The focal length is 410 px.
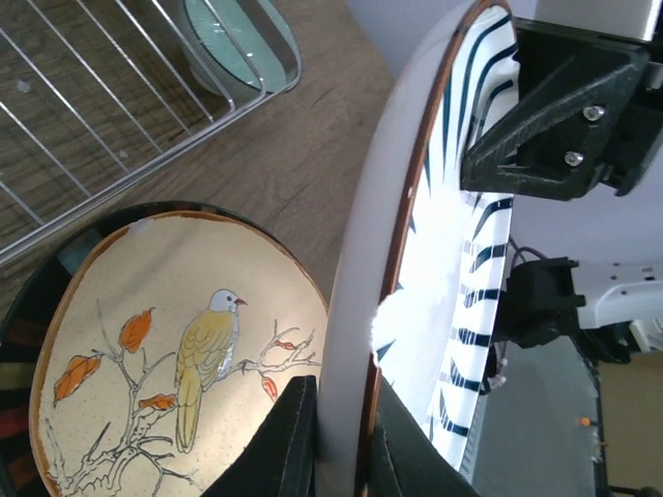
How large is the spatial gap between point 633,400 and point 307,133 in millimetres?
2810

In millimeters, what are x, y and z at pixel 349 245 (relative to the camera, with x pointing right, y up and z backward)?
(2, 1, -72)

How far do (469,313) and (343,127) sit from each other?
1.126 ft

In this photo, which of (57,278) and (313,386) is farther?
(57,278)

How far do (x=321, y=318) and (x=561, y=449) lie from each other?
0.581 m

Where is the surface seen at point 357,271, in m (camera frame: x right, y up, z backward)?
(0.004, -0.003, -0.070)

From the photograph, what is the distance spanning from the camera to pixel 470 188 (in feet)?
0.521

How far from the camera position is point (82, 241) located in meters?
0.222

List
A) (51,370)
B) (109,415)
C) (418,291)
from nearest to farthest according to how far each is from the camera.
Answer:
1. (418,291)
2. (51,370)
3. (109,415)

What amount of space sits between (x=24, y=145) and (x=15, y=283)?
85 mm

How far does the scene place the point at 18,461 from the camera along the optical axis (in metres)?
0.177

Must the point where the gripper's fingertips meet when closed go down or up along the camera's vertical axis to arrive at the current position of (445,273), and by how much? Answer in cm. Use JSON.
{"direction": "up", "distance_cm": 2.6}

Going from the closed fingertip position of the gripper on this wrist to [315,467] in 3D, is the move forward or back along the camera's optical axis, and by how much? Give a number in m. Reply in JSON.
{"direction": "back", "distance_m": 0.019}

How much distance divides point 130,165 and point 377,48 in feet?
1.699

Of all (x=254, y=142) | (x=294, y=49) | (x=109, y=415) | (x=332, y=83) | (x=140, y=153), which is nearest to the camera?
(x=109, y=415)

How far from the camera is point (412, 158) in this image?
0.233 ft

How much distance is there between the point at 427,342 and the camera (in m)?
0.160

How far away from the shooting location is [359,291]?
0.069 meters

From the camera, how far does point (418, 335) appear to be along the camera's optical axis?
0.149 meters

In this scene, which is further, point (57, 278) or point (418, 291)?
point (57, 278)

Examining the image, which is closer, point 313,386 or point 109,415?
point 313,386

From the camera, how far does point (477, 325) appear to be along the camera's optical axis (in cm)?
21.4

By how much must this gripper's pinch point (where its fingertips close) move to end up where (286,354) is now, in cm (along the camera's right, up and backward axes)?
(-3.6, -3.9, -19.7)

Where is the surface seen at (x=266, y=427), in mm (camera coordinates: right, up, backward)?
(-11, -29, -67)

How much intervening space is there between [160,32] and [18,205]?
0.192m

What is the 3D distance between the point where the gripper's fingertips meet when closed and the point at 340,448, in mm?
24

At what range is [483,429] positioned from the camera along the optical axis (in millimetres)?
507
